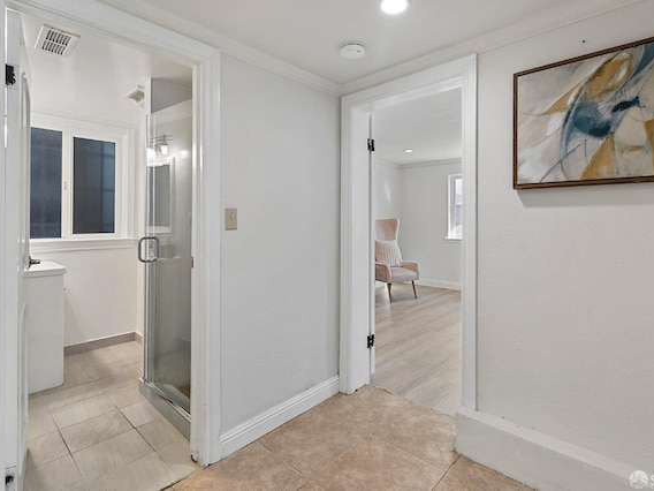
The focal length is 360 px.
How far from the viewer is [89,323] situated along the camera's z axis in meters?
3.52

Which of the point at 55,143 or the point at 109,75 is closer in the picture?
the point at 109,75

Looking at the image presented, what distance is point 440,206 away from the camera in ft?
22.1

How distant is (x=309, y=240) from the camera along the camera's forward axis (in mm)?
2431

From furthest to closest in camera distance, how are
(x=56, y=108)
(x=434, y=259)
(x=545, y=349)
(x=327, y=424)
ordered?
(x=434, y=259) > (x=56, y=108) > (x=327, y=424) > (x=545, y=349)

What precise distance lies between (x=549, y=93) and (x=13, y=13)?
7.31 ft

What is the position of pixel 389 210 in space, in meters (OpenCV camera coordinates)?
(1.24, -0.69, 7.04)

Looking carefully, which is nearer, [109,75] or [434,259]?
[109,75]

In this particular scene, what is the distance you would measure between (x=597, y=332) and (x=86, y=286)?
398cm

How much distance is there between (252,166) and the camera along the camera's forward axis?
2.08 meters

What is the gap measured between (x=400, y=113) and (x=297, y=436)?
3.17m

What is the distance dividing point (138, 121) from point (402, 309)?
3.89m

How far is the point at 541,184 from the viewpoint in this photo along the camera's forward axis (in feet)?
5.49

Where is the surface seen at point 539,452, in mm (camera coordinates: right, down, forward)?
(994, 964, 1658)

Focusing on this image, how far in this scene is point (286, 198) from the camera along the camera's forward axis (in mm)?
2265

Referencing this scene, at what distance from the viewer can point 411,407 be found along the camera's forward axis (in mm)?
2409

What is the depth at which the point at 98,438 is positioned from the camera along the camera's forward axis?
6.97ft

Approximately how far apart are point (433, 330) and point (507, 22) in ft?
10.3

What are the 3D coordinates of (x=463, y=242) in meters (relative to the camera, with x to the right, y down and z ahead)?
(0.75, -0.02, 1.96)

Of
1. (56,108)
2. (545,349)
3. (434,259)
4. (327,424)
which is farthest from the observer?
(434,259)

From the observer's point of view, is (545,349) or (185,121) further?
(185,121)

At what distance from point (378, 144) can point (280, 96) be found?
3.38 metres

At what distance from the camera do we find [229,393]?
200cm
